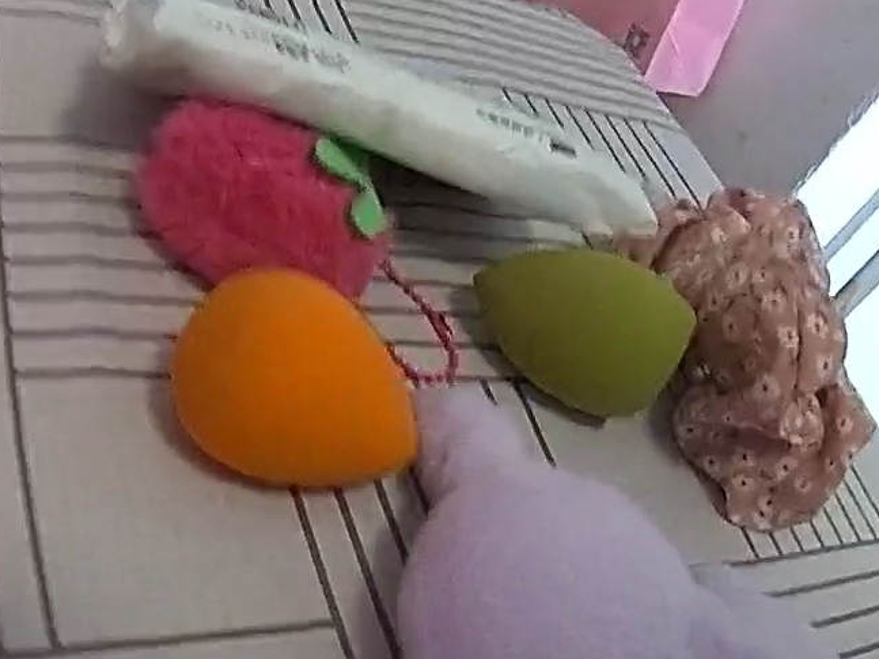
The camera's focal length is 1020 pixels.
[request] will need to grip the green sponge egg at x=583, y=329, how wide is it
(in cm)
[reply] 5.3 cm
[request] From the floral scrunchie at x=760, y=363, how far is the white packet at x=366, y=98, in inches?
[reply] 4.4 in
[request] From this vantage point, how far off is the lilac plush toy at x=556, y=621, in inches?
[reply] 6.3 in
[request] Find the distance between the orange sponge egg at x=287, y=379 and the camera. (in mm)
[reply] 175 mm
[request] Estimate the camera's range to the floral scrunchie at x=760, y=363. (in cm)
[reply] 23.9 cm
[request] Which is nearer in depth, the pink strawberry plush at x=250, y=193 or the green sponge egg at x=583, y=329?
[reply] the pink strawberry plush
